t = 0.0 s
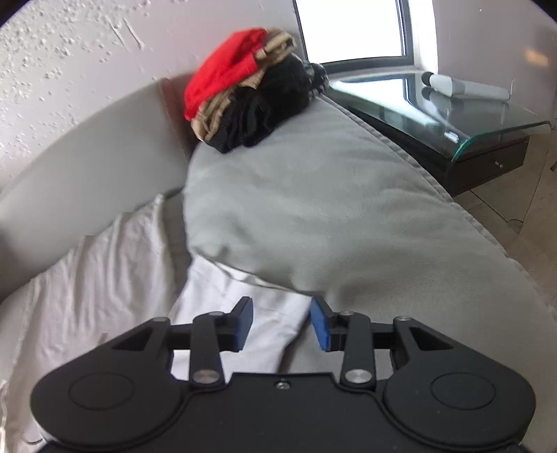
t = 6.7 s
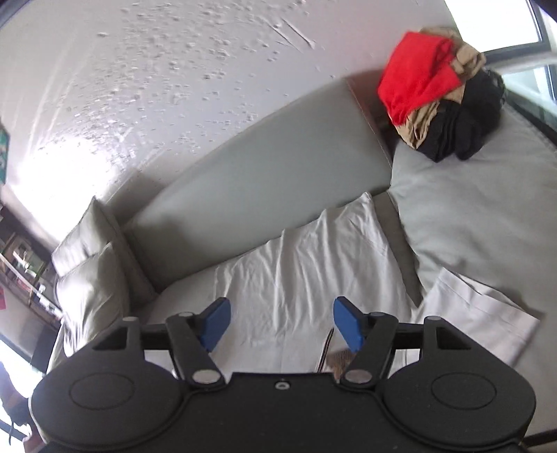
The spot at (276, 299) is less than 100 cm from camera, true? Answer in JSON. {"estimate": true}
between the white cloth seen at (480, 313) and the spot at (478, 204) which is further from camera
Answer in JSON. {"estimate": "spot at (478, 204)"}
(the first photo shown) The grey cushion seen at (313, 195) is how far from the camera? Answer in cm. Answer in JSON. {"estimate_cm": 25.7}
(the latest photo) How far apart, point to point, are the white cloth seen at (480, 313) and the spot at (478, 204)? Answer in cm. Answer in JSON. {"estimate_cm": 15.5}
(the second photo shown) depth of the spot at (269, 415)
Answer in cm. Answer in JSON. {"estimate_cm": 4.6}
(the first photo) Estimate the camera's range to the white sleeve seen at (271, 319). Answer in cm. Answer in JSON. {"estimate_cm": 19.8}
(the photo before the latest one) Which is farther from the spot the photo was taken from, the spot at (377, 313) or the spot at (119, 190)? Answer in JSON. {"estimate": "spot at (119, 190)"}
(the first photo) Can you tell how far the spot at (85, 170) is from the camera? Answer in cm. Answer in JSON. {"estimate_cm": 44.3}
